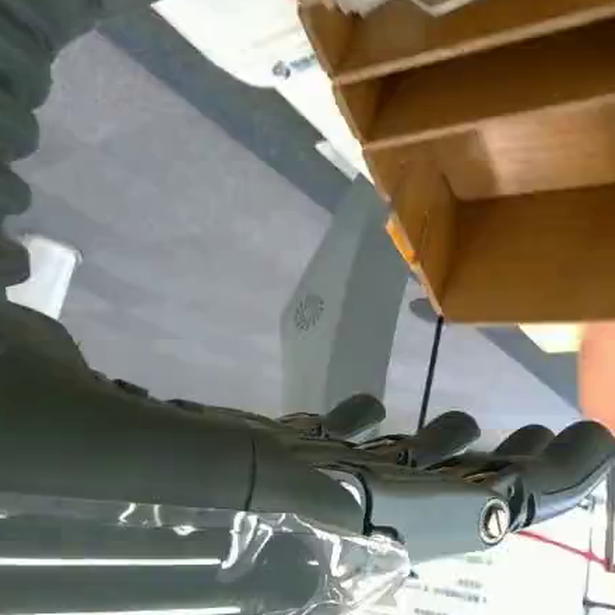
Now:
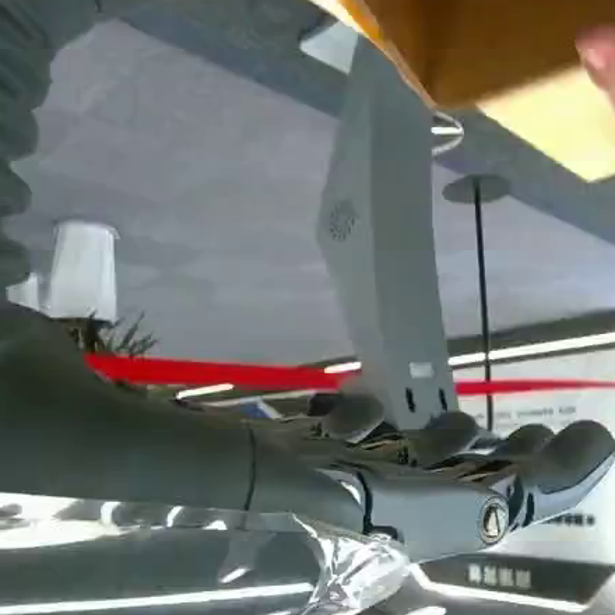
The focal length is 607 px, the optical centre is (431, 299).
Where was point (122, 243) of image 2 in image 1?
[83, 269]
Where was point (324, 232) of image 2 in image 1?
[289, 320]
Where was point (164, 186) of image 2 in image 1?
[144, 229]
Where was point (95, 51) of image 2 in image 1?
[124, 96]
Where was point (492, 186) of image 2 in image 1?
hidden
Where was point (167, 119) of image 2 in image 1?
[169, 171]
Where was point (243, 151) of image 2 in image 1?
[232, 219]
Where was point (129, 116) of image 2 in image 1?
[134, 159]
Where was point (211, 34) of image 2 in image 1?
[237, 112]
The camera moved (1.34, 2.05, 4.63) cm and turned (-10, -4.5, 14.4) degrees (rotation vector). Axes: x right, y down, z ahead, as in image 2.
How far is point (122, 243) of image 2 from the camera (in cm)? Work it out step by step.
In image 1: (83, 269)
Lens distortion: small
With the camera's turn undone = (83, 269) rotated by (10, 4.5, -14.4) degrees = (130, 246)
Parallax in x = 130 − 122 = 8 px, too small to triangulate
Depth by eye ≈ 295.1 cm
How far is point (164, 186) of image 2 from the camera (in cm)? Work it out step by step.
In image 1: (144, 229)
Lens distortion: small
With the camera's turn undone = (144, 229) rotated by (10, 4.5, -14.4) degrees = (172, 192)
Parallax in x = 172 − 164 = 8 px, too small to triangulate
Depth by eye ≈ 240.3 cm
